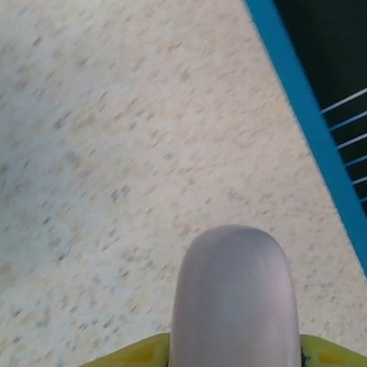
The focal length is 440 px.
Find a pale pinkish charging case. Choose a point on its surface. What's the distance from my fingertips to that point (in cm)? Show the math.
Where the fingertips would meet: pixel (235, 359), depth: about 9.3 cm
Pale pinkish charging case: pixel (233, 289), depth: about 6.8 cm
Ahead = object depth - fingertip depth = 6.8 - 9.3 = -2.5 cm
Right of the fingertips: about -0.1 cm
Down from the fingertips: about -2.0 cm
Straight-line distance = sqrt(ahead^2 + right^2 + down^2) = sqrt((-2.5)^2 + (-0.1)^2 + (-2.0)^2) = 3.2 cm
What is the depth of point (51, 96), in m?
0.193
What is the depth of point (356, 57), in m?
0.385
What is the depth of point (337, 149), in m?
0.415
